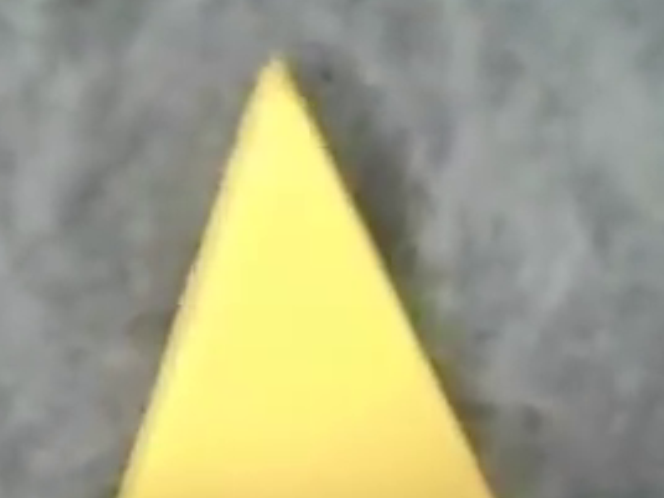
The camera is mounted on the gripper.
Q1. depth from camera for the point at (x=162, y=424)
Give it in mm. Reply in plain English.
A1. The range from the camera to the point at (x=162, y=424) is 101 millimeters.

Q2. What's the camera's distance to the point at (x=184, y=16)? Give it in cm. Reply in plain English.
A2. The point at (x=184, y=16) has a depth from the camera of 9.4 centimeters.

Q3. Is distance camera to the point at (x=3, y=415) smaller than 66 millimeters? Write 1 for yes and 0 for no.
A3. 0

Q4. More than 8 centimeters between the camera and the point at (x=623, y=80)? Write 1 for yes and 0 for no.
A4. 1

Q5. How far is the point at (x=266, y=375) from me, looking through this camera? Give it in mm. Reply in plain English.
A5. The point at (x=266, y=375) has a depth from the camera of 100 millimeters.

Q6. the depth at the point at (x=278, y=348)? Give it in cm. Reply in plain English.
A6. Along the camera's viewing axis, the point at (x=278, y=348) is 10.0 centimeters out.

